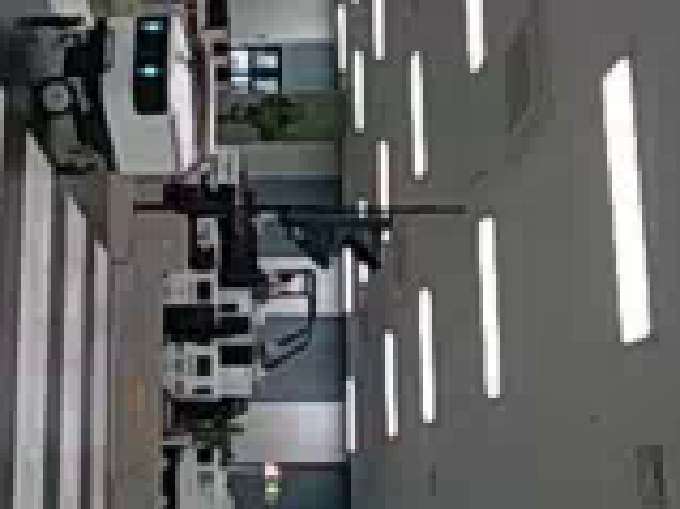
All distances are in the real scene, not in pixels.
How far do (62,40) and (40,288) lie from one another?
4.128ft

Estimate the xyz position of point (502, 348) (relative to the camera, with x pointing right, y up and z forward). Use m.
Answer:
(1.045, -0.643, 6.493)

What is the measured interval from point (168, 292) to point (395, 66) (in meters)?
3.614

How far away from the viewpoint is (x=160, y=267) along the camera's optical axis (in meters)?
7.068

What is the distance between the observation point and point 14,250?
387.4 cm

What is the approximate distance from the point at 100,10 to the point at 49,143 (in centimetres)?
198.7

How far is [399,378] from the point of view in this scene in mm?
10299

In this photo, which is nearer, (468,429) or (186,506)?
(468,429)

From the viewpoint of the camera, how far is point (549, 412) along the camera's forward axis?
545.6 centimetres

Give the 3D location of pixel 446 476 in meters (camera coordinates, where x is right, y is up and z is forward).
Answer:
(0.882, -1.920, 8.149)

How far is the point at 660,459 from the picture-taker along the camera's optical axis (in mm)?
4045

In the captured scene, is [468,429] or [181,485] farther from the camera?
[181,485]

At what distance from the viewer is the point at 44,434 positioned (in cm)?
433.1

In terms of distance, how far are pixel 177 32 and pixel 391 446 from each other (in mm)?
7116

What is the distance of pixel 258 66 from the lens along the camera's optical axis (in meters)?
15.321

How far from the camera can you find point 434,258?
28.952 ft

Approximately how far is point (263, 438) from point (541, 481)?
9.437 metres

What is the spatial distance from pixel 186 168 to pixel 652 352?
2391 millimetres

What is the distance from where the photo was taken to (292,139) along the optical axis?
1524.3 centimetres

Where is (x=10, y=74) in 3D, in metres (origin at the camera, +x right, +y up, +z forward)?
(-1.405, 0.774, 3.857)
